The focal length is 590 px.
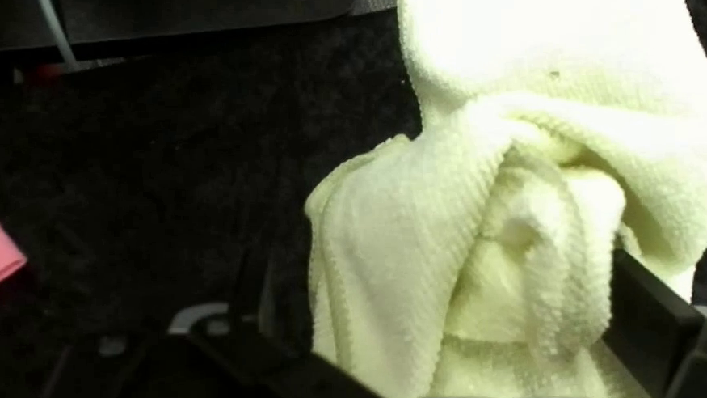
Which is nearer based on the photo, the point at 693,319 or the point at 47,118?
the point at 693,319

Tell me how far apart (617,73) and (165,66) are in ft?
0.523

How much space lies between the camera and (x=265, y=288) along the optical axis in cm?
13.4

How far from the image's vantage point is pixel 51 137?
0.211m

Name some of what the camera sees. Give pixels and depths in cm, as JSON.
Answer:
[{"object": "crumpled pale green cloth", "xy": [393, 257], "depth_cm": 15.7}]

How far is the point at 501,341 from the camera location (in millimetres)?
160

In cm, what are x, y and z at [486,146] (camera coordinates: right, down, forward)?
(3.1, -1.2, 14.0)

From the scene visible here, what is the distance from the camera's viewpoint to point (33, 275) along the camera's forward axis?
0.195 m

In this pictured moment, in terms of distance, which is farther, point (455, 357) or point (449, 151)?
point (455, 357)

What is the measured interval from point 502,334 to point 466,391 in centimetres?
2.2

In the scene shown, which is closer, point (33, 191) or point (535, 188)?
point (535, 188)

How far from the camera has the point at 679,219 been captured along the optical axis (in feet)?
0.505

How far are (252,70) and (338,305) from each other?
0.349 ft

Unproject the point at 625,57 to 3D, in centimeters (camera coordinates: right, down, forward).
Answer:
(7.5, -4.0, 16.8)

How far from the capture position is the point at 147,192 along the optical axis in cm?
21.0

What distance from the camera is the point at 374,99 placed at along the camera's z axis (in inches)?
9.32

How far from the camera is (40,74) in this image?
226 millimetres

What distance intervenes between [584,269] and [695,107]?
2.62 inches
